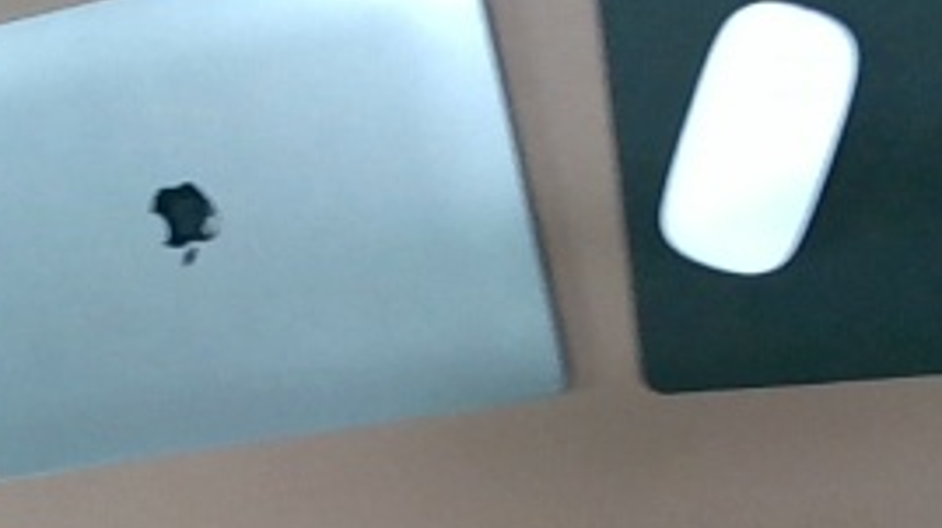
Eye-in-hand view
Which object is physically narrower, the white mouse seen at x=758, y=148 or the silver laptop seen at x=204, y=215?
white mouse
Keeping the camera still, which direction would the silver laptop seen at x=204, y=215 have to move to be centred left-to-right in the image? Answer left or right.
right
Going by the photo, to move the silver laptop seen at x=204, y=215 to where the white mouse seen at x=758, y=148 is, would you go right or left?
right
